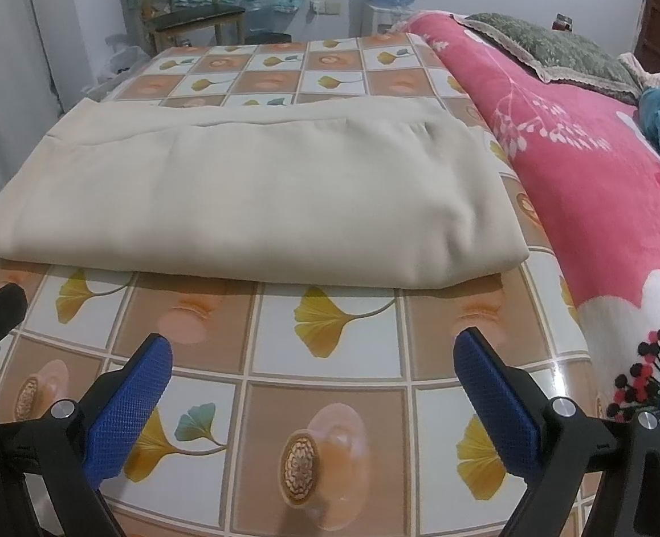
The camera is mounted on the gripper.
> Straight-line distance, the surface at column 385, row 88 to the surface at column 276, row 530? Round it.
Measured point to point, the surface at column 385, row 88 and the surface at column 276, row 530 are 56 centimeters apart.
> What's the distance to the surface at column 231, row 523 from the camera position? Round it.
The surface at column 231, row 523 sits 16 centimeters from the camera.
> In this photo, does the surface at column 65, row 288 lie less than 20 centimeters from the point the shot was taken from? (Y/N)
N
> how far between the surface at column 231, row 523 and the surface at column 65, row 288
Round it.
The distance of the surface at column 231, row 523 from the surface at column 65, row 288 is about 25 centimeters.
